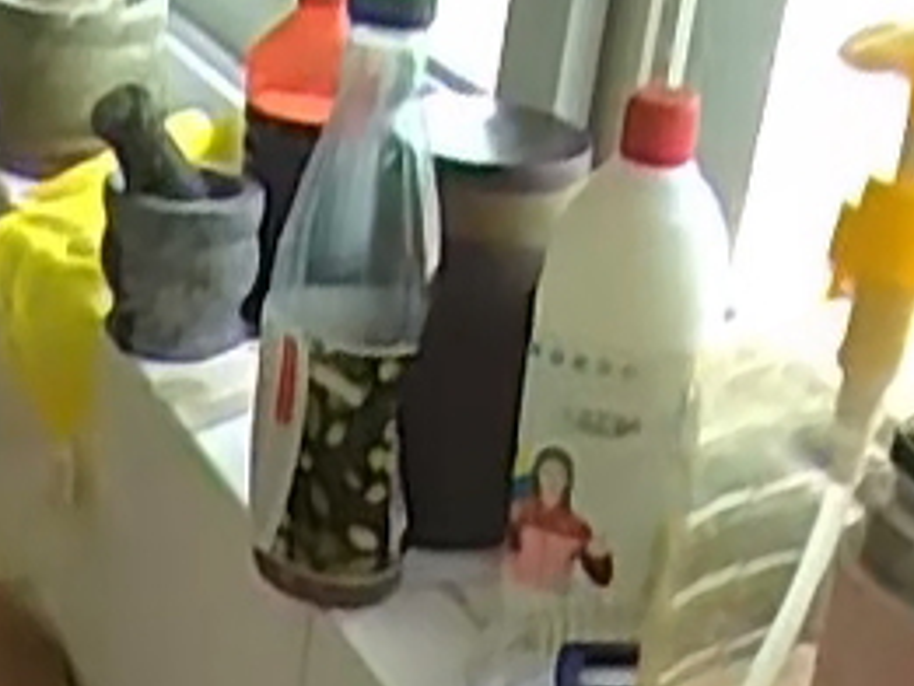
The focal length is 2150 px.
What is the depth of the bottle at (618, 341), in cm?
73.7
